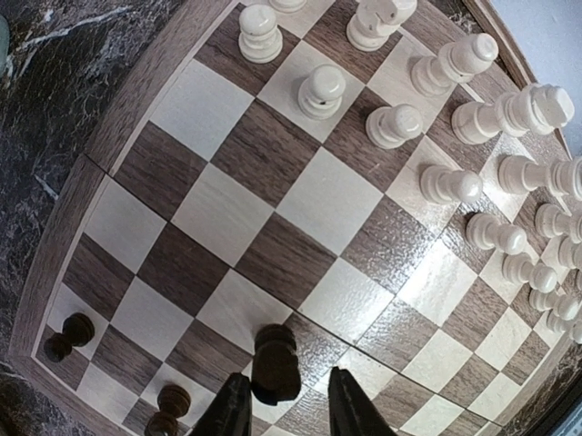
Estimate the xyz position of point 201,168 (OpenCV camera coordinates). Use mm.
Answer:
(-31, -19, 114)

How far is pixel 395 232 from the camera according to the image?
11.8 centimetres

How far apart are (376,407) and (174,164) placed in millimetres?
145

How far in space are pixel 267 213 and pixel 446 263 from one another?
79 millimetres

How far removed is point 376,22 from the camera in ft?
0.279

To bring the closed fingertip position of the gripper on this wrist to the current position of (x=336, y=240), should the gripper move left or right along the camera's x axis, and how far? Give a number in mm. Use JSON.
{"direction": "right", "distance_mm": 18}

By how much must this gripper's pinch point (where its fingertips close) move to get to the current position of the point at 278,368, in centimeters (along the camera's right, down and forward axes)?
(-0.4, -0.5, 0.3)

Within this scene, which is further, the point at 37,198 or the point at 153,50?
the point at 37,198

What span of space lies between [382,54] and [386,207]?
6.1cm

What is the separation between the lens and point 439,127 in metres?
0.112

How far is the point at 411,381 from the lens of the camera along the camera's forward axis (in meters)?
0.129

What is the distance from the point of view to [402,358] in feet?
0.416

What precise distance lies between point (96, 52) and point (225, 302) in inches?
5.66

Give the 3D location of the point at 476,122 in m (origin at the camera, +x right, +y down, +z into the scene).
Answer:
(0.072, -0.036, 0.098)

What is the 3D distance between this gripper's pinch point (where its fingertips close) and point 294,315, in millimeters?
34

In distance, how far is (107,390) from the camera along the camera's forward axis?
127mm

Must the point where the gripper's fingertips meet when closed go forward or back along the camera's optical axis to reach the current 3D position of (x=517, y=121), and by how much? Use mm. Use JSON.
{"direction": "back", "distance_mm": 17}

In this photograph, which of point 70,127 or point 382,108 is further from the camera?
point 70,127

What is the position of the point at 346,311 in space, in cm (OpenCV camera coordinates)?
(2.6, 3.8, 12.3)

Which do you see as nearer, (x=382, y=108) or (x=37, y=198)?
(x=382, y=108)

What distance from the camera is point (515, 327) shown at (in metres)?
0.127

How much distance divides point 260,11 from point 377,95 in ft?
0.181

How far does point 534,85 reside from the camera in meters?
0.067

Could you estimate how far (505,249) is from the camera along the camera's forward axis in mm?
95

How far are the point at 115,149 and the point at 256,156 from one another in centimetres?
5.8
